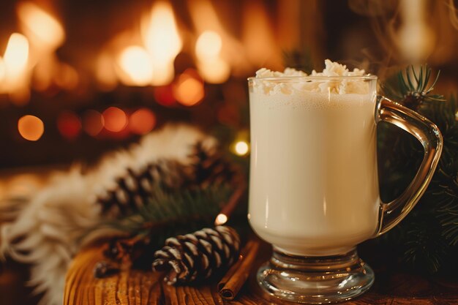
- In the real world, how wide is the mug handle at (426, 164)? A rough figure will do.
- 5 centimeters.
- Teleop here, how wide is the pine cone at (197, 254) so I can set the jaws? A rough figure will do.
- 3 centimeters.
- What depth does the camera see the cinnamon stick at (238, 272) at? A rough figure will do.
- 47 centimeters.
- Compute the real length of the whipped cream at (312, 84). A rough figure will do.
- 7 centimeters.
